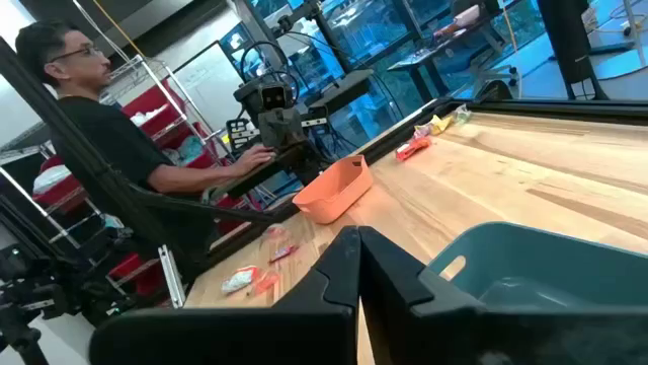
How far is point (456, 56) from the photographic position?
2.92 meters

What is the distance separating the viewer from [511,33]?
2.99 metres

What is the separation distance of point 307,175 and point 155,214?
0.35m

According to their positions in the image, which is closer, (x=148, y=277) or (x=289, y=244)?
(x=289, y=244)

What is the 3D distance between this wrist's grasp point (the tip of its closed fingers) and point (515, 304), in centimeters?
22.3

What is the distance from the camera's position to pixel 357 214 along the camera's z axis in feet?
1.89

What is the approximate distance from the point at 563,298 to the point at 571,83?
2.21 meters

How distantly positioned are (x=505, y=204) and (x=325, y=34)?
134.8cm

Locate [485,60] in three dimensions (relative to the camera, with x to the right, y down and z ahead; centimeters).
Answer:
(141.8, -111.5, 298.7)

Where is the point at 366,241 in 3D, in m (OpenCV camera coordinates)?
(0.010, 0.016, 0.091)

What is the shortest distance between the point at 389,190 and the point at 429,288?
1.746 ft

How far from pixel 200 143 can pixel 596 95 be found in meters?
2.52

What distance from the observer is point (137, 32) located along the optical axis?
3081mm

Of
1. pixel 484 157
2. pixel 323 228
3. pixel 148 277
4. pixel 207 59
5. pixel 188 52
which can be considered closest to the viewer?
pixel 484 157

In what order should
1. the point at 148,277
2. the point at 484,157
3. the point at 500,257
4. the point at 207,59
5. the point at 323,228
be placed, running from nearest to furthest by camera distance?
the point at 500,257, the point at 484,157, the point at 323,228, the point at 148,277, the point at 207,59

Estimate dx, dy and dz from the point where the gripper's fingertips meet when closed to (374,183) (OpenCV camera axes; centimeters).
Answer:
(7.7, -1.8, 54.7)

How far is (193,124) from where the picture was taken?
240.6 centimetres

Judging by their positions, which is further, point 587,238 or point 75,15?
point 75,15

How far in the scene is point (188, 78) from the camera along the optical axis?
110.02 inches

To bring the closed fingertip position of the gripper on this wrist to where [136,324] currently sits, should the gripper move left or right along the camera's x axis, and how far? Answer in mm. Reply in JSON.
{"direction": "left", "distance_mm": 31}

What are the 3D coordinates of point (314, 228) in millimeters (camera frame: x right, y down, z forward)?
(-30, 88, 630)

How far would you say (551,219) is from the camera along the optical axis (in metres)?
0.32

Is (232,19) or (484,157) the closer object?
(484,157)

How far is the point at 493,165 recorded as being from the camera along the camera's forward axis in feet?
1.52

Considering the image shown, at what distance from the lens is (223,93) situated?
284.2 centimetres

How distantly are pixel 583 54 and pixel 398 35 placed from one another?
2196mm

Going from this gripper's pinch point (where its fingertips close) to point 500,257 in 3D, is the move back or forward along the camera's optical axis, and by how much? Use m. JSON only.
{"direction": "forward", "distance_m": 0.167}
